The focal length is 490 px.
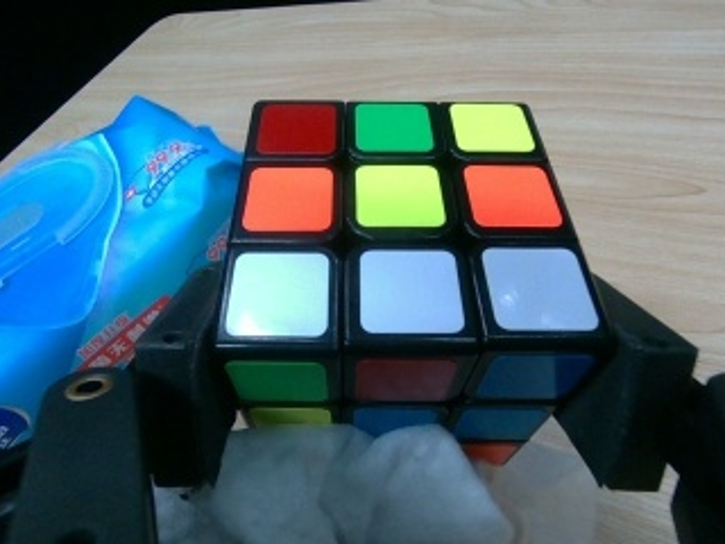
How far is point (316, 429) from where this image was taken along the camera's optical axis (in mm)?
90

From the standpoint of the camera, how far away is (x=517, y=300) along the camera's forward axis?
75 mm

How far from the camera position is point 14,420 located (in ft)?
0.637

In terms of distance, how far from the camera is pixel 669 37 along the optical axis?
0.289 m

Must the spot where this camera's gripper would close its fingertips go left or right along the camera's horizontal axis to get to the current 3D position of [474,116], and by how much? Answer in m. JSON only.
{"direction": "right", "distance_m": 0.018}

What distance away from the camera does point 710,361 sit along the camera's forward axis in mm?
176

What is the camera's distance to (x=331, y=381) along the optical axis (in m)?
0.078

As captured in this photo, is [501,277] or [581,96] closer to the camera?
[501,277]

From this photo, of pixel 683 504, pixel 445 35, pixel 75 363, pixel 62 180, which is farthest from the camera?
pixel 445 35

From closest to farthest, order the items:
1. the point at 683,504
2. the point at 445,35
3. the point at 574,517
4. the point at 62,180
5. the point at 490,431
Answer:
1. the point at 683,504
2. the point at 490,431
3. the point at 574,517
4. the point at 62,180
5. the point at 445,35

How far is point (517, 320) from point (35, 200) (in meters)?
0.240

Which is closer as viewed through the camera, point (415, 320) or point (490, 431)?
point (415, 320)

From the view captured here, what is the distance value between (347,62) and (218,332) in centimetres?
33.8

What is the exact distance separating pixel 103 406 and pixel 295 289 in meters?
0.030

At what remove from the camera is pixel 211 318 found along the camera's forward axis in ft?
0.245

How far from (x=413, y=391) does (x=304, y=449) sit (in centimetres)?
2.3

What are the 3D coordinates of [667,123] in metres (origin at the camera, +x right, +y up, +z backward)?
(0.150, 0.074, -0.249)

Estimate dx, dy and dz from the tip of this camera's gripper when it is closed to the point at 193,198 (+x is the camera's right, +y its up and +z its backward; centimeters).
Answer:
(-7.7, 3.9, -9.9)

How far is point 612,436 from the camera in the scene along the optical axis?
0.247 ft

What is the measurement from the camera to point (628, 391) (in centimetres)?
7.1

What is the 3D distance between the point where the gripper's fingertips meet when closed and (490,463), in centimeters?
4.7

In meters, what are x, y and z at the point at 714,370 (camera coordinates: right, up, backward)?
(0.121, -0.034, -0.174)

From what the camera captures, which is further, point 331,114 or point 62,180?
point 62,180

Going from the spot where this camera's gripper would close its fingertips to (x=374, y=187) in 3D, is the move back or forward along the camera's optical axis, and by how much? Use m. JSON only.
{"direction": "back", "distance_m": 0.027}

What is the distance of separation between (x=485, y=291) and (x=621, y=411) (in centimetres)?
2.6

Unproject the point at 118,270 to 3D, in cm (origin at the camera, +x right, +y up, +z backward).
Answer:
(-10.3, 0.0, -20.2)

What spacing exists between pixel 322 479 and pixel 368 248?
4.1 cm
